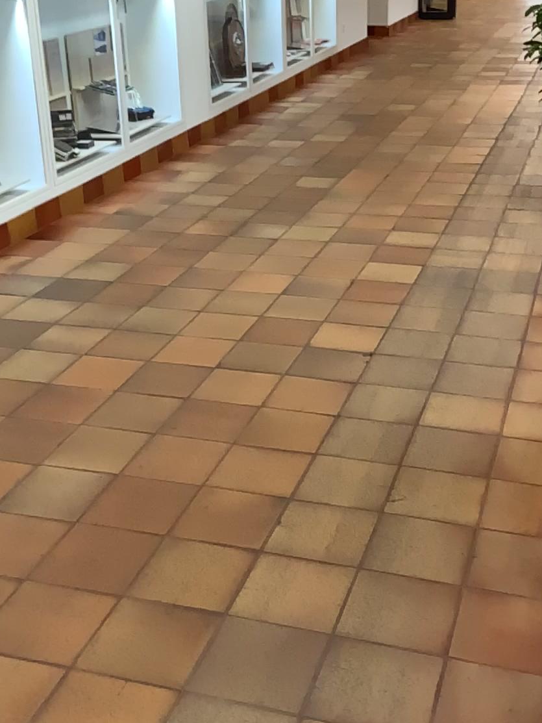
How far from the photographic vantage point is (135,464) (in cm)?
297

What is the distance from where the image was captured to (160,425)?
3176mm

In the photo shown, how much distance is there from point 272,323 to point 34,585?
167 cm

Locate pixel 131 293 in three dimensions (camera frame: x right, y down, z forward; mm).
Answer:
(-570, -278, 4231)

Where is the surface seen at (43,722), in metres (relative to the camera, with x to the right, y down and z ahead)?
(-0.44, 0.69, 2.07)

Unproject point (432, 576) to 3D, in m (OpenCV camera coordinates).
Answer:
(0.38, 0.50, 2.46)

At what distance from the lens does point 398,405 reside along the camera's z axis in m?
3.25

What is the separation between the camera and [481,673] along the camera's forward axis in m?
2.15

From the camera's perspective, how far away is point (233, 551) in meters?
2.58

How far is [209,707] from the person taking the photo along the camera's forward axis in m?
2.10

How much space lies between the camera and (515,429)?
3.09 metres

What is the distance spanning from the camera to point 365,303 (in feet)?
13.2

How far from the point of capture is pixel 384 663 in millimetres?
2193
